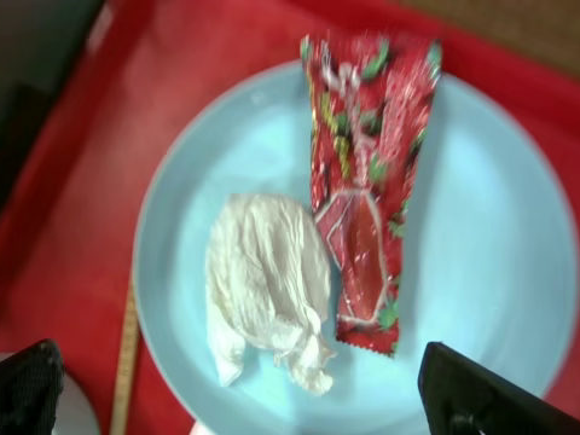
(1) If a robot wrongly reported which side of the white tissue the red wrapper is on, what did it report, left or right? Answer in JSON.
Solution: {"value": "left"}
(2) If a tape measure were stretched from the red wrapper to the white tissue, which way would it unroll in the image, left or right? Answer in JSON.
Solution: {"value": "left"}
